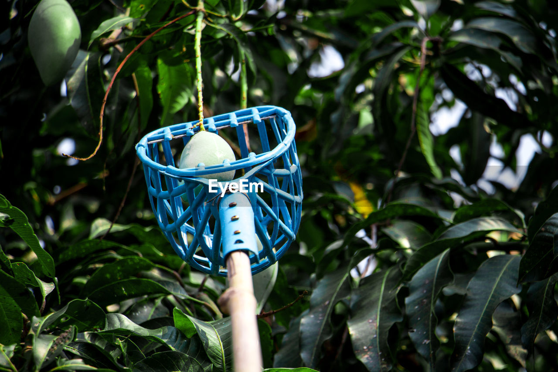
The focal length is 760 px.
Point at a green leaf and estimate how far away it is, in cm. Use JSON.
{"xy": [324, 308], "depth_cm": 104.3}
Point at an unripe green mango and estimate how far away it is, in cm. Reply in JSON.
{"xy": [207, 154], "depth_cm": 73.2}
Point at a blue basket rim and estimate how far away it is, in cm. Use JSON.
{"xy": [221, 166], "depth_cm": 70.2}
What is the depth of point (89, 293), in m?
0.99
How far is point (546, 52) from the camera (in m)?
1.23
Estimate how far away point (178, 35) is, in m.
1.03
